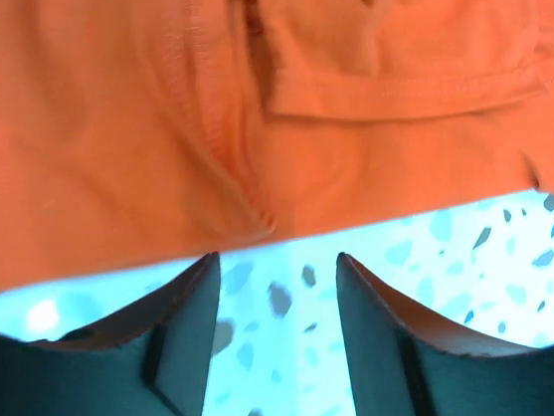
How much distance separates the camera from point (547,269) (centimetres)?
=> 26.8 cm
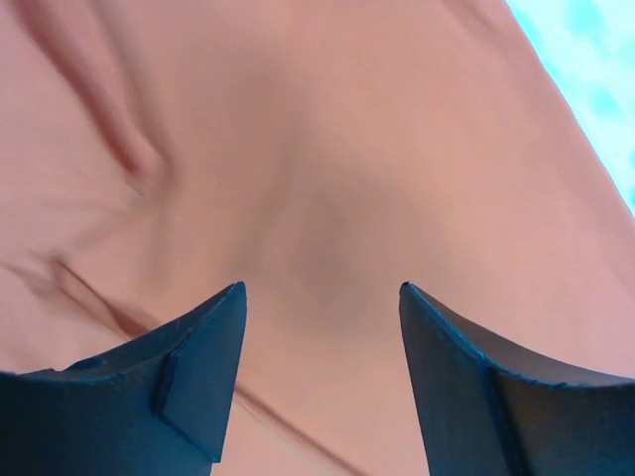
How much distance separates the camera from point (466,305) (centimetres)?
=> 22.3 cm
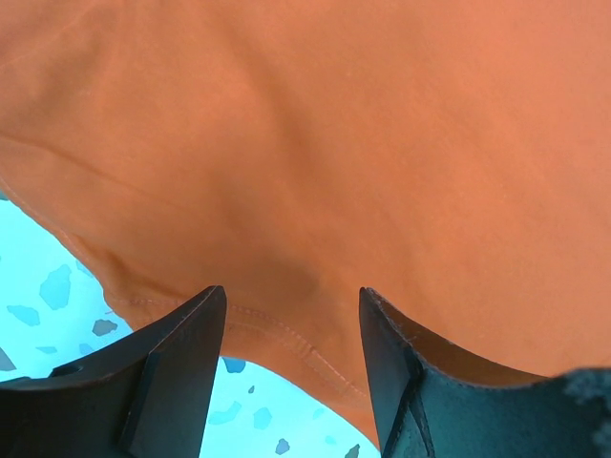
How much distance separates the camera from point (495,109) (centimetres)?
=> 19.1 cm
